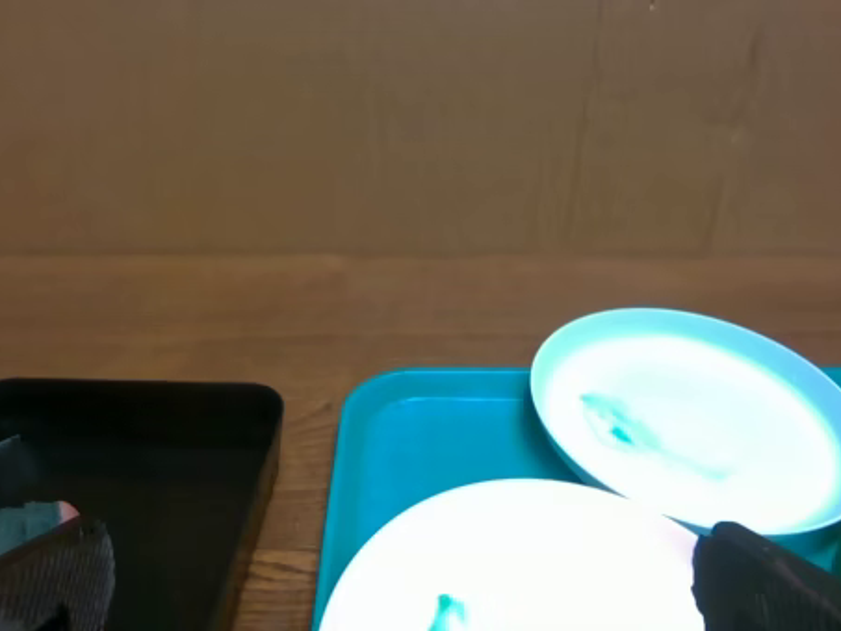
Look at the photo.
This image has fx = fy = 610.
Taken left-right from the claw, the pale blue plate at (702, 418) is located 183 millimetres right.
The gap from the gripper tips to the white plate at (556, 576) is around 212 millimetres.
The gripper's remaining advance to be level with the pale blue plate at (702, 418) is 241 millimetres.
